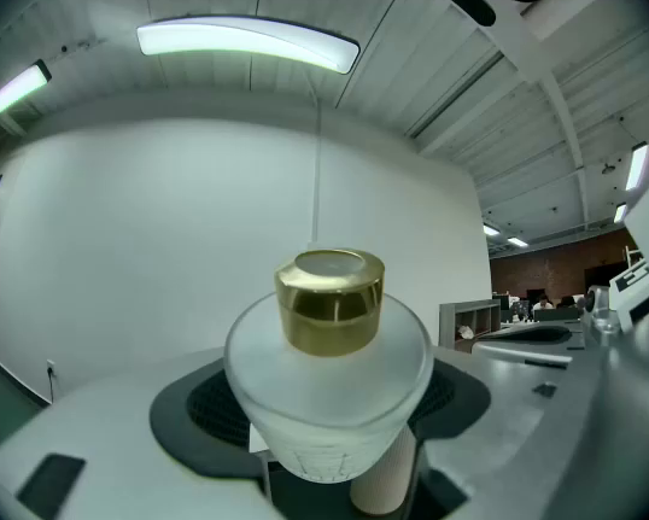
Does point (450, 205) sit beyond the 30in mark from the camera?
yes
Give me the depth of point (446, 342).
~1.106m
